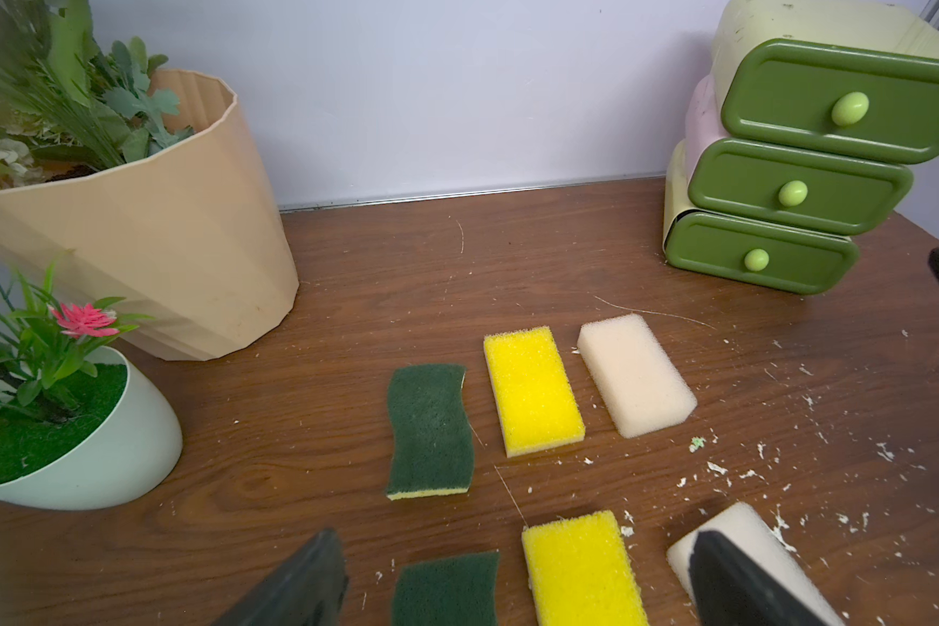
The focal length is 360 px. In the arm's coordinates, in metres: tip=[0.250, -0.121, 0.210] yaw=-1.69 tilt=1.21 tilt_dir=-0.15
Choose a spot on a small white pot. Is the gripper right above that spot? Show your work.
Small white pot: at (116, 465)
Where the gripper would land: (494, 623)
Error right in the picture ~ -0.263 m
Error up in the picture ~ 0.076 m
Picture right, in the arm's axes = (cos(yaw), sin(yaw)) = (cos(-1.69), sin(-1.69)) = (-0.119, -0.993)
Picture up, in the arm's axes = (-sin(yaw), cos(yaw)) = (0.993, -0.119)
Move = error right * picture right + error up * picture up = -0.263 * (-0.119, -0.993) + 0.076 * (0.993, -0.119) = (0.107, 0.252) m
Goal = tip + move = (0.250, -0.121) + (0.107, 0.252) = (0.357, 0.131) m
Distance to move = sqrt(0.107**2 + 0.252**2) = 0.274 m
Lined up (within 0.02 m)? 0.274 >= 0.02, so no
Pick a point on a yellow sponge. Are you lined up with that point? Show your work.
Yellow sponge: at (540, 420)
Where the gripper would land: (494, 623)
Error right in the picture ~ 0.036 m
Error up in the picture ~ 0.130 m
Picture right, in the arm's axes = (cos(yaw), sin(yaw)) = (cos(-1.69), sin(-1.69)) = (-0.119, -0.993)
Picture up, in the arm's axes = (-sin(yaw), cos(yaw)) = (0.993, -0.119)
Move = error right * picture right + error up * picture up = 0.036 * (-0.119, -0.993) + 0.130 * (0.993, -0.119) = (0.125, -0.051) m
Goal = tip + move = (0.250, -0.121) + (0.125, -0.051) = (0.375, -0.172) m
Distance to move = sqrt(0.125**2 + (-0.051)**2) = 0.135 m
Lined up (within 0.02 m)? 0.135 >= 0.02, so no
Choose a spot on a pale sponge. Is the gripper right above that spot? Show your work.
Pale sponge: at (645, 391)
Where the gripper would land: (494, 623)
Error right in the picture ~ 0.132 m
Error up in the picture ~ 0.157 m
Picture right, in the arm's axes = (cos(yaw), sin(yaw)) = (cos(-1.69), sin(-1.69)) = (-0.119, -0.993)
Picture up, in the arm's axes = (-sin(yaw), cos(yaw)) = (0.993, -0.119)
Move = error right * picture right + error up * picture up = 0.132 * (-0.119, -0.993) + 0.157 * (0.993, -0.119) = (0.140, -0.150) m
Goal = tip + move = (0.250, -0.121) + (0.140, -0.150) = (0.390, -0.271) m
Distance to move = sqrt(0.140**2 + (-0.150)**2) = 0.205 m
Lined up (within 0.02 m)? 0.205 >= 0.02, so no
